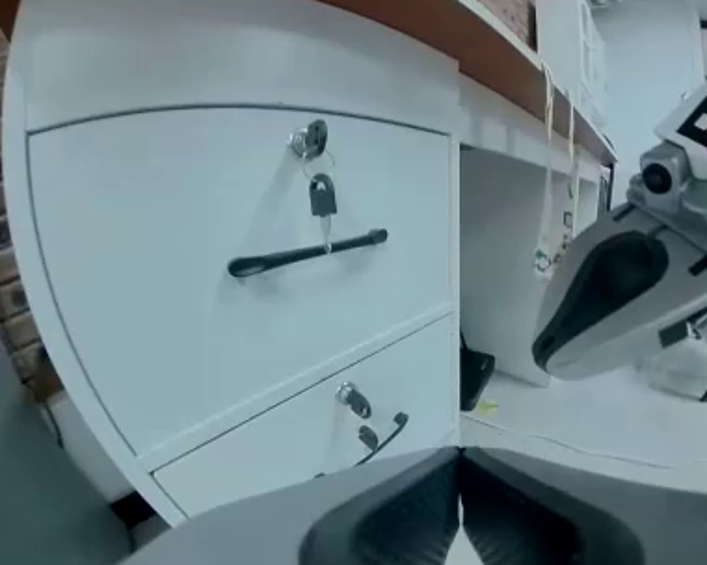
Work out which of the point at (239, 149) and the key at (320, 190) is closer to the camera. The point at (239, 149)
Determine the distance from the key at (320, 190) to the dark bar handle at (306, 255). I need it in millimeters. Around 45 mm
farther from camera: the lock at (309, 138) or the point at (616, 446)? The point at (616, 446)
Distance of the dark bar handle at (306, 255) from the lens? I need it in millimeters. Around 191 mm
Are the camera and the point at (536, 153) separated by more than 210 mm? (Y/N) Y
Checking: how far is the point at (395, 155) from my camera right now? I need it in millimeters. Around 224 mm
For the point at (227, 136) and the point at (326, 218), whose distance to the camera is larger? The point at (326, 218)
